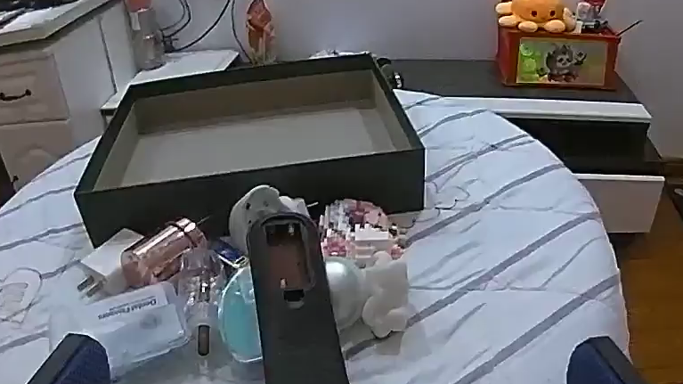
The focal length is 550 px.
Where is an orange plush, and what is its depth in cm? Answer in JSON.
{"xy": [534, 4], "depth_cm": 130.4}
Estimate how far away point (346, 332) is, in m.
0.338
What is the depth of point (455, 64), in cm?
158.6
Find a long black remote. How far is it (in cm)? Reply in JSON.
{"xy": [307, 382], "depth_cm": 27.4}
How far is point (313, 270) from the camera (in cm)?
32.0
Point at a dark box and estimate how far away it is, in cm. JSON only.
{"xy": [317, 128], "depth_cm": 58.0}
